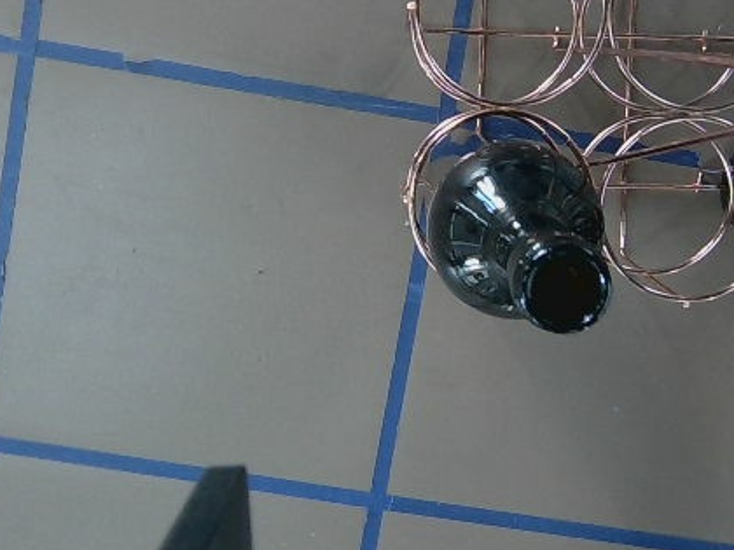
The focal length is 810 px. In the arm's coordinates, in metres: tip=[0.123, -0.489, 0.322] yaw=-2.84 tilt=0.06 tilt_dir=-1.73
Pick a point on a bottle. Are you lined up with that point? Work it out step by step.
Bottle: pixel (537, 201)
Where the gripper would land: (438, 257)
Gap right in the picture ~ 0.032 m
Gap up in the picture ~ 0.045 m
Picture right, in the arm's axes = (cos(yaw), sin(yaw)) = (cos(-2.84), sin(-2.84)) = (-0.955, -0.297)
Picture up, in the arm's axes = (-sin(yaw), cos(yaw)) = (0.297, -0.955)
Move = gap right * picture right + gap up * picture up = 0.032 * (-0.955, -0.297) + 0.045 * (0.297, -0.955) = (-0.017, -0.052) m
Goal = tip + move = (0.123, -0.489) + (-0.017, -0.052) = (0.106, -0.541) m
Distance to move = sqrt((-0.017)**2 + (-0.052)**2) = 0.055 m
Lined up (within 0.02 m)? 0.055 >= 0.02, so no
